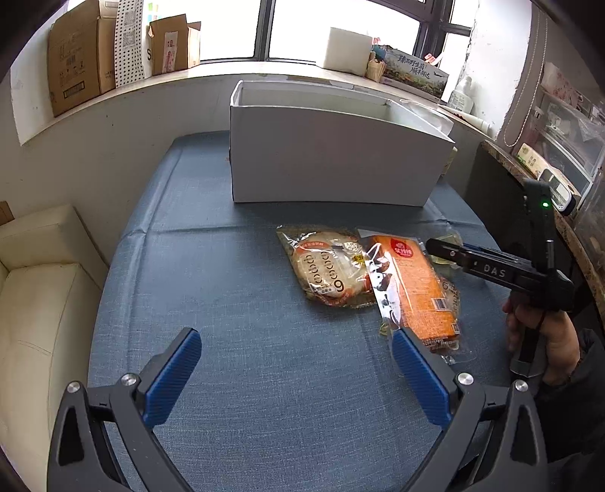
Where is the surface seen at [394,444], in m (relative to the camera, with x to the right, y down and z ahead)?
(0.075, 0.141, 0.127)

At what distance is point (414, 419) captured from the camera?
0.140m

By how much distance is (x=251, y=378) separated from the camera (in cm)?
15.4

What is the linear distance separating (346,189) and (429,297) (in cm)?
16.8

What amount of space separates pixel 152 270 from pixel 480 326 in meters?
0.359

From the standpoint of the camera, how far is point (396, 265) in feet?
0.654

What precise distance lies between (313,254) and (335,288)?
0.038m

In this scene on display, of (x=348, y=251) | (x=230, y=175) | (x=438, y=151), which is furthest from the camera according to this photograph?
(x=230, y=175)

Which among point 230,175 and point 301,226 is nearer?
point 301,226

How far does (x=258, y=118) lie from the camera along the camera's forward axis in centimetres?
19.0

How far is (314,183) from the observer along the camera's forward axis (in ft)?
0.874

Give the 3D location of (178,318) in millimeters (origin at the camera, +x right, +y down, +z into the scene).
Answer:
(-100, 47, 173)

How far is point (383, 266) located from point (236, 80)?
0.426 m

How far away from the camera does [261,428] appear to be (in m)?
0.131

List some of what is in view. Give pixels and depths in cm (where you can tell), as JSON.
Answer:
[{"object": "white box", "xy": [333, 170], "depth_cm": 25.5}, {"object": "bread packet", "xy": [325, 269], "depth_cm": 20.0}, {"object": "cream sofa", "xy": [34, 284]}, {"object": "orange packet", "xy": [420, 288], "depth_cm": 18.4}]

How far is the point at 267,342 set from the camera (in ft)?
0.567

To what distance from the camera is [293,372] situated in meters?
0.161

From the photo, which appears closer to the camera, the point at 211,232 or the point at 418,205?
the point at 211,232
